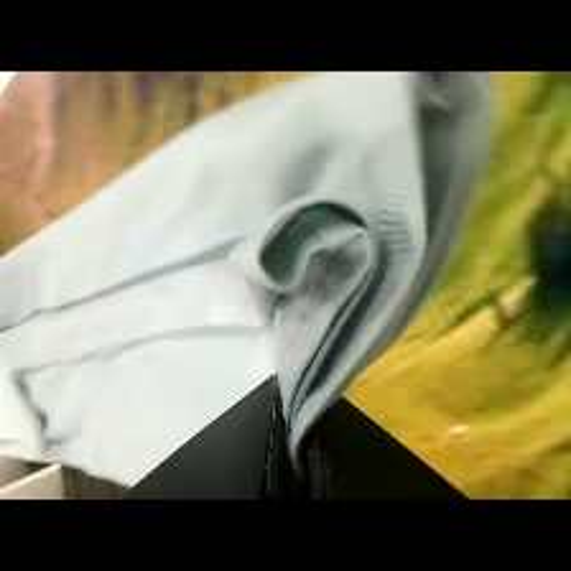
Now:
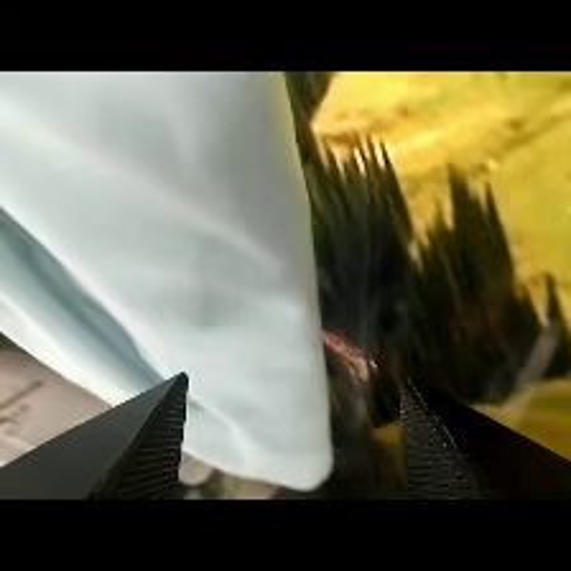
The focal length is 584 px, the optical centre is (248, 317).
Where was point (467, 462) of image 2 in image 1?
on the gripper
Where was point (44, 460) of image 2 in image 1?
on the gripper
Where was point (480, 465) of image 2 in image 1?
on the gripper
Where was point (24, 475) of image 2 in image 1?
on the gripper
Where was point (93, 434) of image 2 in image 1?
on the gripper
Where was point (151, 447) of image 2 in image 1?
on the gripper
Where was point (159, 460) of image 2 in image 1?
on the gripper
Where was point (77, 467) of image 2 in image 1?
on the gripper
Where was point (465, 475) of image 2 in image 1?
on the gripper
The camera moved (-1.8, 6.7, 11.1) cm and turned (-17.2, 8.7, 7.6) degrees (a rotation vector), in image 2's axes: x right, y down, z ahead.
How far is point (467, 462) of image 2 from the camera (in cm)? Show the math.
Match in image 1: it moves with the camera, so can't triangulate
Depth by eye ≈ 13.1 cm
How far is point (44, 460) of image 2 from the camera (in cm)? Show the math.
Match in image 1: it moves with the camera, so can't triangulate
Depth by eye ≈ 11.7 cm
